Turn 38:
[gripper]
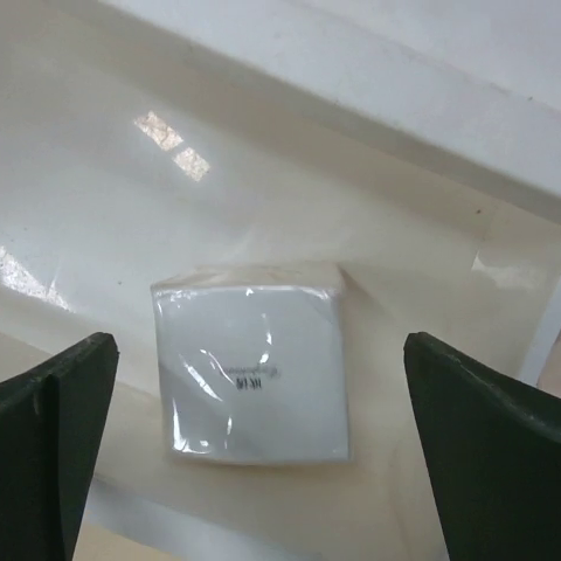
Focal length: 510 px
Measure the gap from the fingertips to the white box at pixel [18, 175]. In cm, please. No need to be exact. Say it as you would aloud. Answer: Thirteen centimetres
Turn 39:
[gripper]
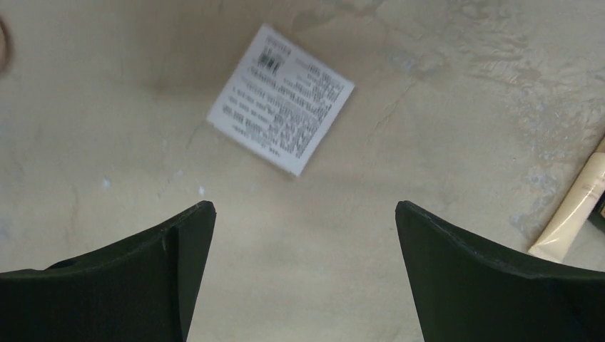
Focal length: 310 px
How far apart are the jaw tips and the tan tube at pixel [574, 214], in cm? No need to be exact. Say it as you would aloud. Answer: Twenty-four centimetres
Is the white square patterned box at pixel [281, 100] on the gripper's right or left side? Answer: Left
